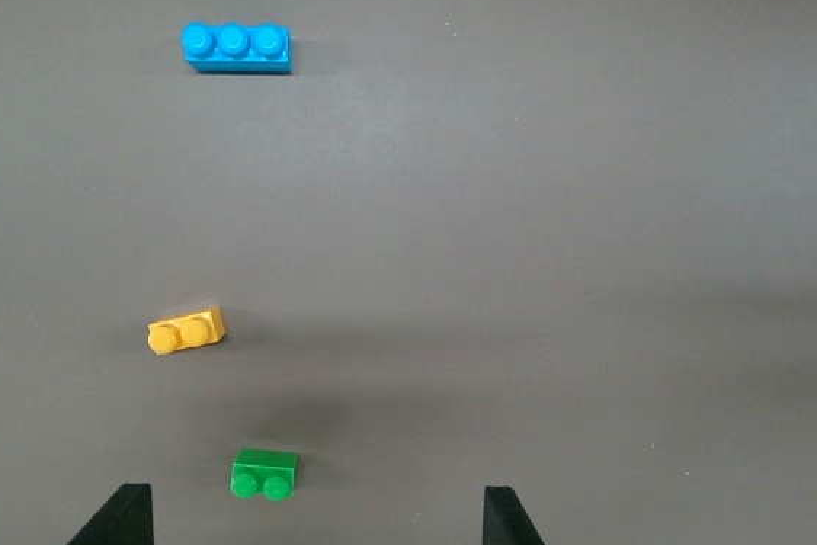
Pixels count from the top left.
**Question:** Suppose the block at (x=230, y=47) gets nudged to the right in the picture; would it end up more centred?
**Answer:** yes

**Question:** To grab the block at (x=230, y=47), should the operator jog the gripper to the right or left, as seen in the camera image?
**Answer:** left

